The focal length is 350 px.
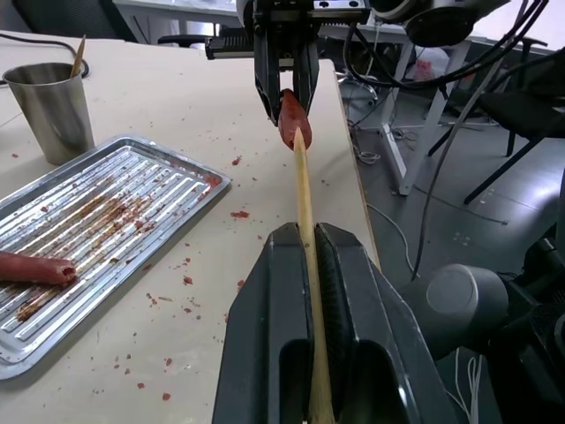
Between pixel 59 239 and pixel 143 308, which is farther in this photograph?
pixel 59 239

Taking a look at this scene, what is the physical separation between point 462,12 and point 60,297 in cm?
35.5

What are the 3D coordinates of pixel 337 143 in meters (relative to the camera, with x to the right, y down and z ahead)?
(0.072, -0.088, 0.430)

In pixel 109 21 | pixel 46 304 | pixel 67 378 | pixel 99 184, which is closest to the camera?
pixel 67 378

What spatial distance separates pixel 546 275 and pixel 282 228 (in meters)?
0.62

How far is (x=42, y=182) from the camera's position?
0.31 meters

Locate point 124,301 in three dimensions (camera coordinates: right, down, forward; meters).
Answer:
(-0.100, 0.057, 0.226)

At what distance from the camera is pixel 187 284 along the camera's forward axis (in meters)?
0.24

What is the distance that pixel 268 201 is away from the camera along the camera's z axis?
32.3 centimetres

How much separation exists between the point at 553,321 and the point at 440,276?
0.12 m

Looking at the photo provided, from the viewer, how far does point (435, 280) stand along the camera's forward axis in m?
0.41

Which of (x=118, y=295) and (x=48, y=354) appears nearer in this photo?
(x=48, y=354)

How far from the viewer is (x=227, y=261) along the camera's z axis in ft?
0.86

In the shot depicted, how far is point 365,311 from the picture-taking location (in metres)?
0.06

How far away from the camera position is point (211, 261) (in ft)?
0.85

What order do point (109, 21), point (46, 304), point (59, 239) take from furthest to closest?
1. point (109, 21)
2. point (59, 239)
3. point (46, 304)

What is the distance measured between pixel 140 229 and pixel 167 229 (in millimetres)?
21

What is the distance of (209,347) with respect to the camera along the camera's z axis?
0.21m

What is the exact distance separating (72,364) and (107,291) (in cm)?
4.8

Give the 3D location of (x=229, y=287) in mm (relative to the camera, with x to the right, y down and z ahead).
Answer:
(-34, 51, 243)

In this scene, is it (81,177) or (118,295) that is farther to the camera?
(81,177)

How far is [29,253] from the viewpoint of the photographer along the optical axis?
0.825ft

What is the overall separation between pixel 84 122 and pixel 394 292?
1.247 feet
